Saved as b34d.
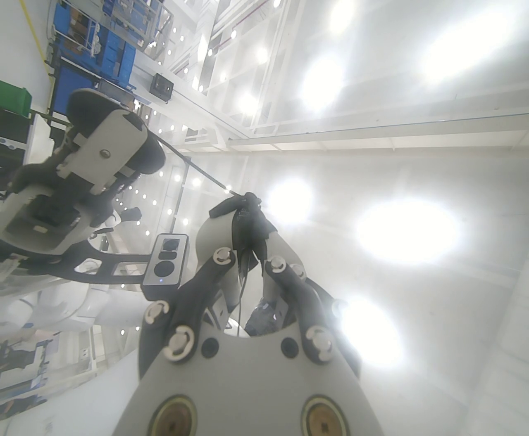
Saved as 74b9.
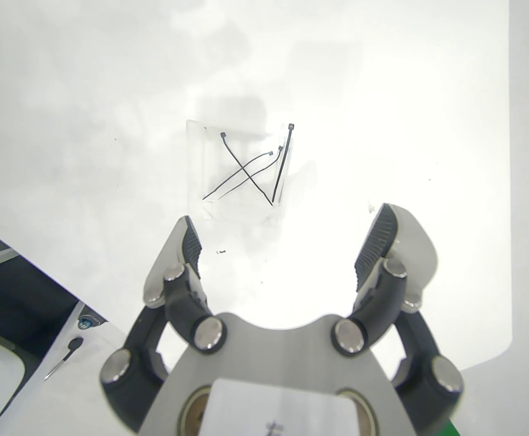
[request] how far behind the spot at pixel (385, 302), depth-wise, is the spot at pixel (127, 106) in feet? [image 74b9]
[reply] 0.4
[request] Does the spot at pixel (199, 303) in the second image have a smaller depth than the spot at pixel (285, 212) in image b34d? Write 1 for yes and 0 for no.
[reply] 1
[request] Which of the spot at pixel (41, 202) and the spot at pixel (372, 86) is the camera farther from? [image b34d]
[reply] spot at pixel (372, 86)
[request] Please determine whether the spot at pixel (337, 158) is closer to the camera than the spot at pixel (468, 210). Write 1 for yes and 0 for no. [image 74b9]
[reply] 1
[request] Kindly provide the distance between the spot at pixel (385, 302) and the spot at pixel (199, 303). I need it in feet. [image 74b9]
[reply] 0.2
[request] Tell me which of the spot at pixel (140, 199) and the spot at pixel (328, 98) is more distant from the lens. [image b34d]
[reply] spot at pixel (140, 199)
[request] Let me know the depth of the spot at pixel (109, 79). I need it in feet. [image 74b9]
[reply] 0.6
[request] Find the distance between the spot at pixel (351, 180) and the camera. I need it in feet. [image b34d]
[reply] 7.9
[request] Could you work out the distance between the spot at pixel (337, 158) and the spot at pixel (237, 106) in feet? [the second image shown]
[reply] 0.4
